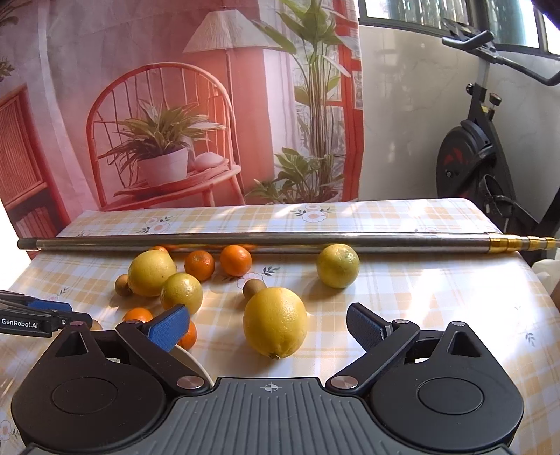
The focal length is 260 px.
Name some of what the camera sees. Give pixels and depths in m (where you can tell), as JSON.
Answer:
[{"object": "big lemon", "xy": [275, 322], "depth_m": 0.194}, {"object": "exercise bike", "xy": [490, 158]}]

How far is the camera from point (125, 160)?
586 mm

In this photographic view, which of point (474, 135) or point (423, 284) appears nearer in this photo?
point (423, 284)

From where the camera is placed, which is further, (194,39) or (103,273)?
(194,39)

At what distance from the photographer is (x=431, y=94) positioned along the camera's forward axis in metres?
0.965

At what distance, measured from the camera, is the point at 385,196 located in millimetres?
1351

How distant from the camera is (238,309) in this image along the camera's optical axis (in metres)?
0.269

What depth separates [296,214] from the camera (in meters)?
0.418

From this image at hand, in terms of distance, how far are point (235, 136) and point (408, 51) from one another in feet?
3.349

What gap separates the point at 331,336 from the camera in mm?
227

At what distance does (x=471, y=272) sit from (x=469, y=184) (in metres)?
0.836

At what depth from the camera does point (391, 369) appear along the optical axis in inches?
2.34

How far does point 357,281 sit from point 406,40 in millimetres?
1312

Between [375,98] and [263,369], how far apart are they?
129.2 cm

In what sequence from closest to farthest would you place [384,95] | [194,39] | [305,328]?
[305,328] < [194,39] < [384,95]

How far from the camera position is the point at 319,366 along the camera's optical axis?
204 millimetres

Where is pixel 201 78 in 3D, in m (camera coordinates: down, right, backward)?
(-0.428, -0.171, -0.559)

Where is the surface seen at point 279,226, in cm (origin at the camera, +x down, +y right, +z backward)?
(-2.7, 1.7, -39.2)
